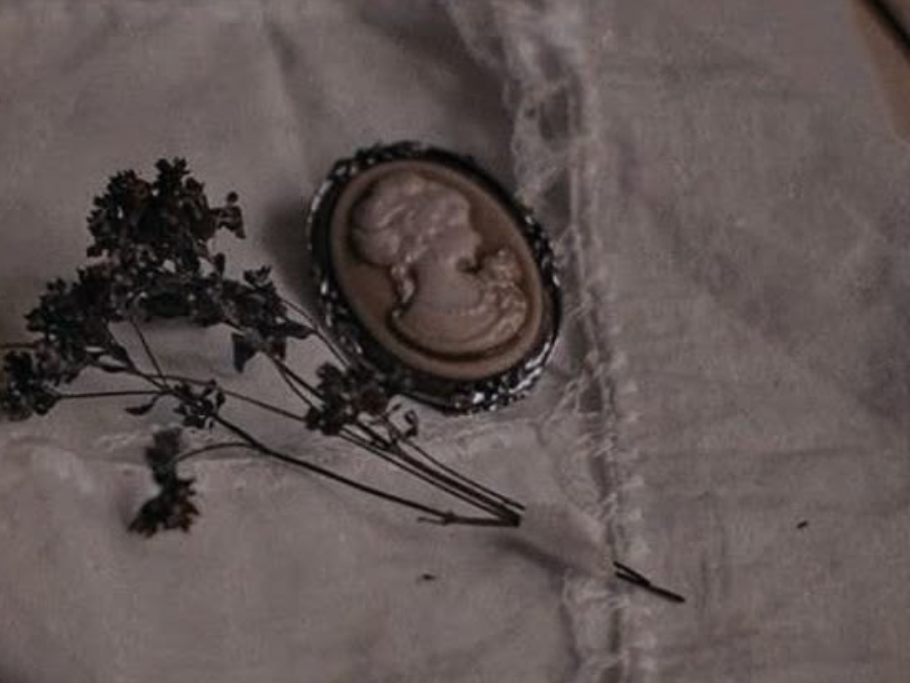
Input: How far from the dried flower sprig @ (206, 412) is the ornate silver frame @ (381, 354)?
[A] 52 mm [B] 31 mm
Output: B
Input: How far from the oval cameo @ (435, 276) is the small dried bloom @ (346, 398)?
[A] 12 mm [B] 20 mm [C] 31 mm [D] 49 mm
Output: C
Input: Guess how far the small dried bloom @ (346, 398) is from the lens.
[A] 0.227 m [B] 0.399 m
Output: B
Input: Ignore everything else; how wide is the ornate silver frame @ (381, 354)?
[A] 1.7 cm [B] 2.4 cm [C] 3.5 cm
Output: C
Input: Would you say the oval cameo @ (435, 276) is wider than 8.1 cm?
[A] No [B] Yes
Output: A
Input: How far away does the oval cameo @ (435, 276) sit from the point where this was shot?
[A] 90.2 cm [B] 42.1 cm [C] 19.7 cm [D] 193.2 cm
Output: B
